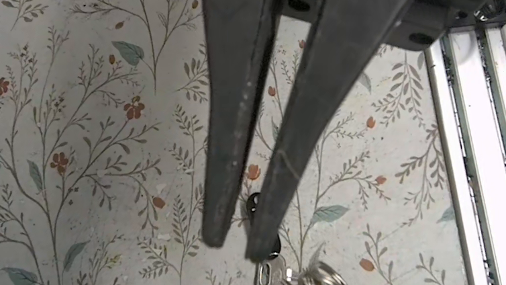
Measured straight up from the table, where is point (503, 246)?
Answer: 0 mm
